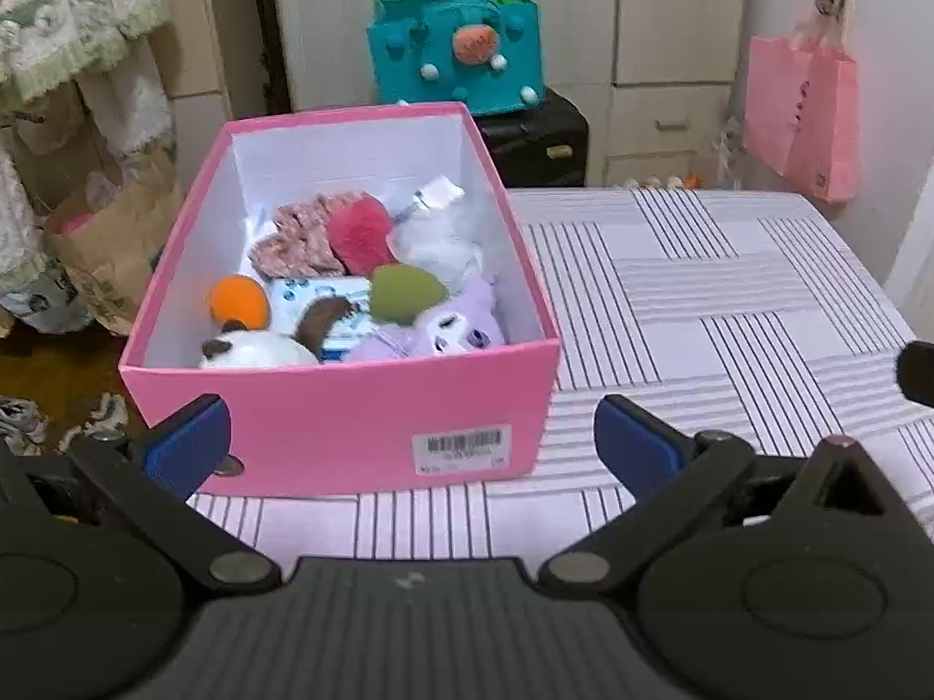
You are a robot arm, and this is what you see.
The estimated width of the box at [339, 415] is 20.3 cm.
